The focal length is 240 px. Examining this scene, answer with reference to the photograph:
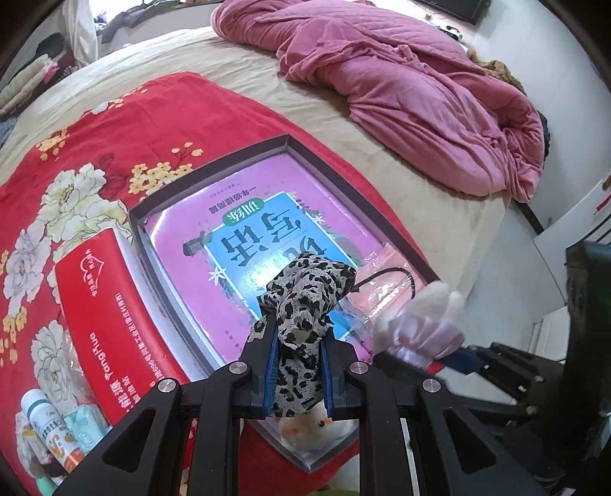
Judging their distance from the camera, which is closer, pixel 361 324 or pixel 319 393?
pixel 319 393

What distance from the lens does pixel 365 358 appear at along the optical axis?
20.7 cm

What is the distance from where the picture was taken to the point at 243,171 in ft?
0.91

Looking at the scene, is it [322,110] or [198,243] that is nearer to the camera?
[198,243]

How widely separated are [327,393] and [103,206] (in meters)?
0.34

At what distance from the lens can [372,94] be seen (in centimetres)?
32.5

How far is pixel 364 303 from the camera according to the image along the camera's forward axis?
0.22m

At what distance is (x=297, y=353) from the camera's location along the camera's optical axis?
0.10m

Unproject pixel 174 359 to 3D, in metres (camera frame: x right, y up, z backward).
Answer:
(-0.076, -0.059, -0.117)

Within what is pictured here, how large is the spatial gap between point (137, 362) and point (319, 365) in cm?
10.6

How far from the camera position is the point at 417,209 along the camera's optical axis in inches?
12.48

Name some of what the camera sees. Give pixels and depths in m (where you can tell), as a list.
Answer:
- black cable (394, 269)
- red floral blanket (76, 171)
- shallow grey box (213, 167): 0.249 m
- pink quilt (420, 95): 0.292 m
- tissue pack (86, 423)
- bottle (50, 430)

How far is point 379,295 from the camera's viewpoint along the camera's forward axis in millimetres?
219

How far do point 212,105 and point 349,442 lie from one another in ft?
1.70

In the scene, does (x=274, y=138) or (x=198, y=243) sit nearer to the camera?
(x=198, y=243)

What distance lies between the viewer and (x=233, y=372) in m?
0.07

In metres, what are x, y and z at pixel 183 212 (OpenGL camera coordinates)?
(-0.132, 0.055, -0.238)

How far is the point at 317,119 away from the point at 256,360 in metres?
0.43
